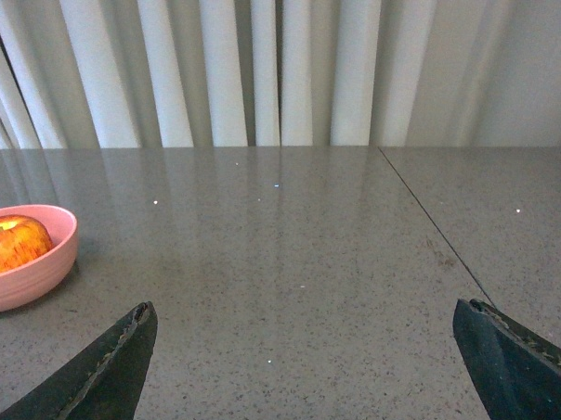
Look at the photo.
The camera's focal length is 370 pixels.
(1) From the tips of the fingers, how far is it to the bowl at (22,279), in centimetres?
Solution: 27.1 cm.
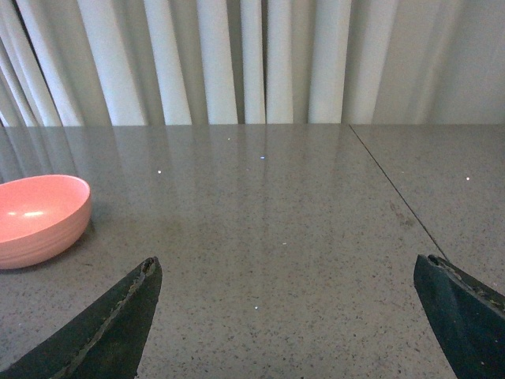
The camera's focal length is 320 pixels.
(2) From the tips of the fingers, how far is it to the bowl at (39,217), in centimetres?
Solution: 37.9 cm.
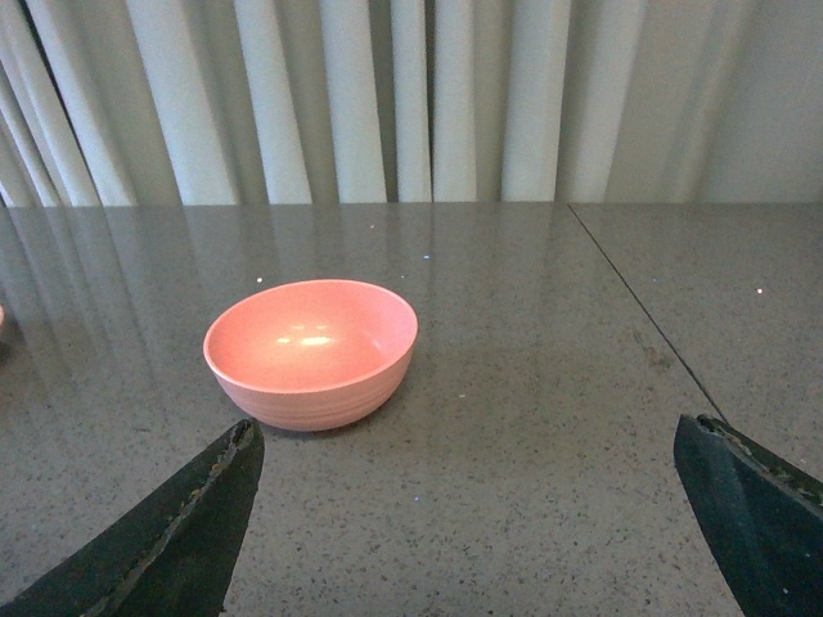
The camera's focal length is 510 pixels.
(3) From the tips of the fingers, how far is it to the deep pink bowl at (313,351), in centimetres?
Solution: 30.2 cm.
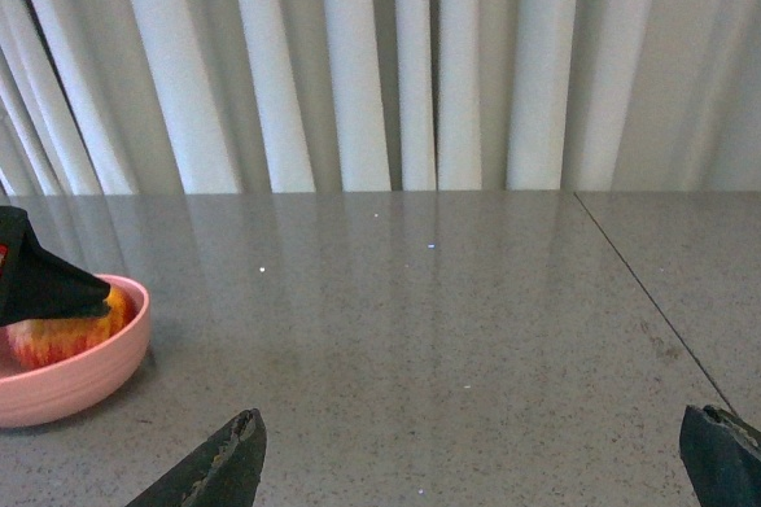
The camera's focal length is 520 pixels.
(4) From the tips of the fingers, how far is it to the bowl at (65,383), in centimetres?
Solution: 27.3 cm.
